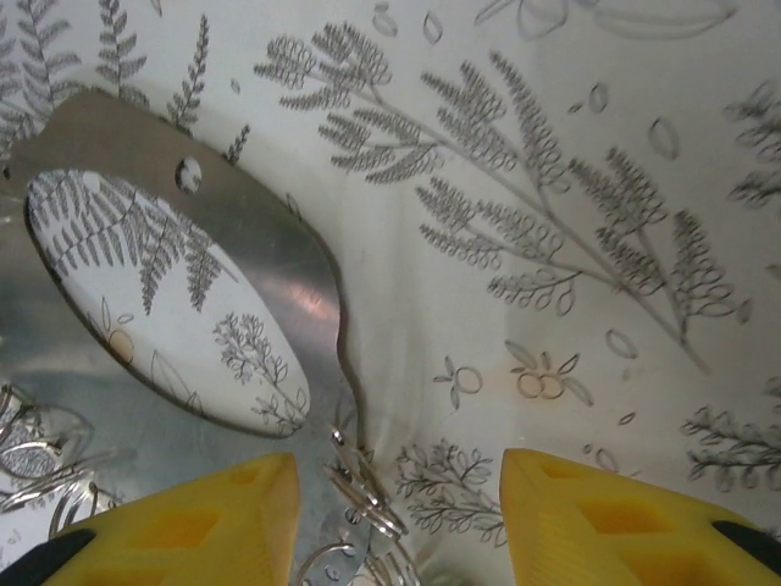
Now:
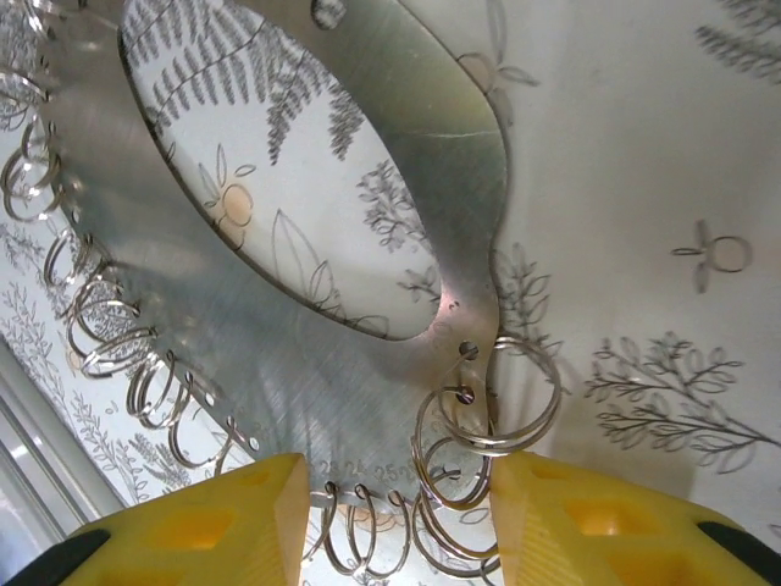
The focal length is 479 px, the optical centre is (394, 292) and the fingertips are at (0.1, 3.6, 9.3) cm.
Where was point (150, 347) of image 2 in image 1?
[73, 480]
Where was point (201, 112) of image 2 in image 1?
[87, 271]
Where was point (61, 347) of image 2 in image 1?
out of view
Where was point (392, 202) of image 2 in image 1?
[239, 344]
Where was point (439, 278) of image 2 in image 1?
[289, 395]
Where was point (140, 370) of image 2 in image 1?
[64, 502]
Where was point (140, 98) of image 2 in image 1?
[43, 252]
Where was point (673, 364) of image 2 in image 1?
[449, 463]
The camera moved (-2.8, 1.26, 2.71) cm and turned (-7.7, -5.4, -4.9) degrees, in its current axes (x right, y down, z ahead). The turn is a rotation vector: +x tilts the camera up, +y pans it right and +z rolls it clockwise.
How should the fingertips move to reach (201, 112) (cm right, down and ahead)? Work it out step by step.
In image 1: (87, 271)
Lens distortion: small
Without the rotation = (87, 271) rotated by (7.7, 5.4, 4.9) degrees = (148, 185)
Shift in y = 185 - 112 = 73 px
Pixels from centre = 185 - 292 = -107 px
Depth = (focal length · move down - pixels from centre · move ahead) / shift = (479 · 1.26 - (-107) · 2.71) / 73 = (603.54 - (-289.97)) / 73 = 893.51 / 73 = 12.2 cm
Right of the camera = (x - centre x) · depth / focal length = (201 - 394) · 12.2 / 479 = -4.9 cm
Down from the camera = (y - centre y) · depth / focal length = (112 - 292) · 12.2 / 479 = -4.6 cm
From the fingertips = (right, down, depth) - fingertips = (-4.9, -4.6, 12.2) - (0.1, 3.6, 9.3) = (-5.0, -8.2, 2.9) cm
Between the fingers? no
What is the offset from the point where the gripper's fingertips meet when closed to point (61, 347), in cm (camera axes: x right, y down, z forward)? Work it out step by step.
In image 1: out of view, so can't triangulate
Depth by eye ≈ 18.6 cm
Right of the camera ≈ -13.1 cm
Down from the camera ≈ 2.2 cm
From the fingertips = (right, down, depth) - fingertips = (-13.1, 2.2, 18.6) - (0.1, 3.6, 9.3) = (-13.2, -1.4, 9.3) cm
Between the fingers? no
